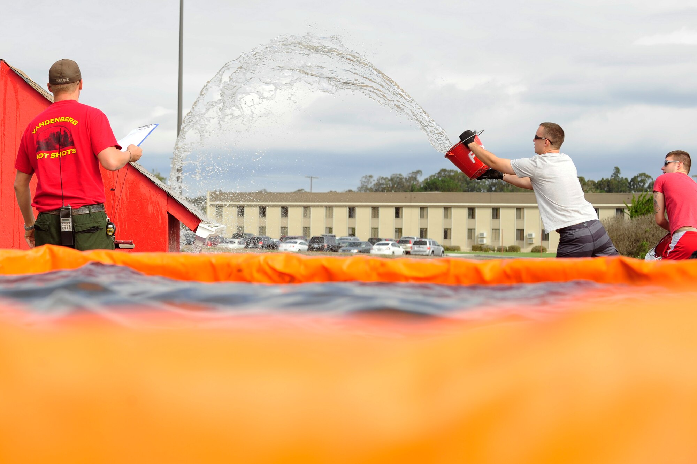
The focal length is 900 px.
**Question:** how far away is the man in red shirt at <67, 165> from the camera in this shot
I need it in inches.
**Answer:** 195.1 in

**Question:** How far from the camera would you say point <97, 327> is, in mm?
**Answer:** 3148 mm

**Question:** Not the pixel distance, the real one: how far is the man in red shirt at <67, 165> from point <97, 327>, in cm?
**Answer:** 205.1 cm

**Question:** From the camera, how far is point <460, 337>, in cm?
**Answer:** 310.6 cm

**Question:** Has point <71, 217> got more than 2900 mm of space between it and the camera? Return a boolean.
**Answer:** true

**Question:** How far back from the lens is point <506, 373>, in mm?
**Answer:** 3062 mm

